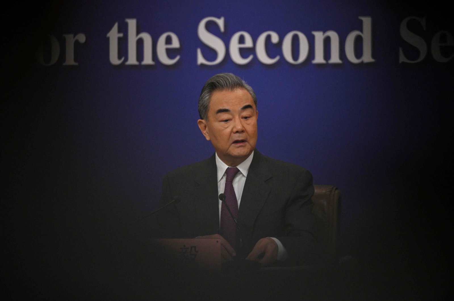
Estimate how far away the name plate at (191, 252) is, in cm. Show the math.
Edge pixels: (155, 243), (220, 245)
Actual size across the view ~ 18.3 cm
Size in the image = sqrt((220 - 155)**2 + (245 - 243)**2) = 65 px
Focal length ~ 2610 px
Depth = focal length * actual size / size in the image = 2610 * 18.3 / 65 = 734.8 cm
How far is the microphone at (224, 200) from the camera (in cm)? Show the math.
Edge pixels: (219, 194), (242, 243)
Actual size across the view ~ 15.5 cm
Size in the image = sqrt((242 - 219)**2 + (243 - 194)**2) = 54 px
Depth = focal length * actual size / size in the image = 2610 * 15.5 / 54 = 749.2 cm
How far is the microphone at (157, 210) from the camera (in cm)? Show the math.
Edge pixels: (129, 224), (179, 198)
Actual size across the view ~ 16.2 cm
Size in the image = sqrt((179 - 129)**2 + (224 - 198)**2) = 56 px
Depth = focal length * actual size / size in the image = 2610 * 16.2 / 56 = 755.0 cm
